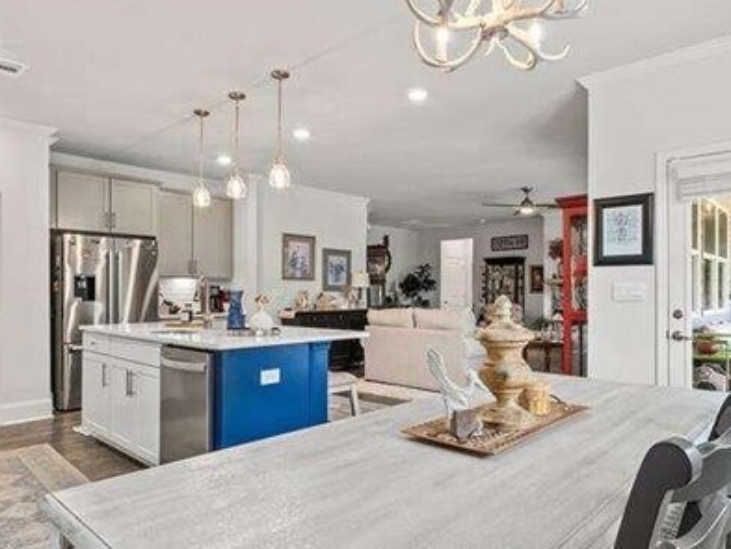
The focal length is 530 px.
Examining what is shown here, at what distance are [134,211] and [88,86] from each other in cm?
217

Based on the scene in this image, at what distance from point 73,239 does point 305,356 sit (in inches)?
128

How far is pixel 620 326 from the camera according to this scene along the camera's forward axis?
3.43 metres

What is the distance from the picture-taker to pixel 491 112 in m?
4.52

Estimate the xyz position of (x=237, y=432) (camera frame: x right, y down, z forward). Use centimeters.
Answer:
(-73, 91, 310)

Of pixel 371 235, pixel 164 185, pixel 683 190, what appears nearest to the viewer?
pixel 683 190

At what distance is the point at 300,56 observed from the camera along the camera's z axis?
3506mm

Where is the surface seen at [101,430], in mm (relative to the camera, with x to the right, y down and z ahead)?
(-1947, 1169, 4096)

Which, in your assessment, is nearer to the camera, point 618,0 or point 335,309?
point 618,0

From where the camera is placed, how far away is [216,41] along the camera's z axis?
131 inches

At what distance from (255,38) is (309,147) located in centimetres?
254

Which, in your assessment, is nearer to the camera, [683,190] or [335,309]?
[683,190]

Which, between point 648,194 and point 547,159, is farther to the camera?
point 547,159

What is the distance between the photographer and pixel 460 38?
337cm

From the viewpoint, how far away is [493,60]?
3.51 meters

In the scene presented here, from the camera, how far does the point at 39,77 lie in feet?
13.0

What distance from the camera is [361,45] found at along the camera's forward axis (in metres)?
3.32

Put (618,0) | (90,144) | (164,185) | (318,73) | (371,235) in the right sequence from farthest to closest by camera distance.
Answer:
(371,235)
(164,185)
(90,144)
(318,73)
(618,0)

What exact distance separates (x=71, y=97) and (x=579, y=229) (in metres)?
5.18

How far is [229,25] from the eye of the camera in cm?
311

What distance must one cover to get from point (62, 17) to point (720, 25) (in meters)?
3.61

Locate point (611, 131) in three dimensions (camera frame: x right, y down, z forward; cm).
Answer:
(168, -97, 354)

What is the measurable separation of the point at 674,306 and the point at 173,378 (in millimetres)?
3113
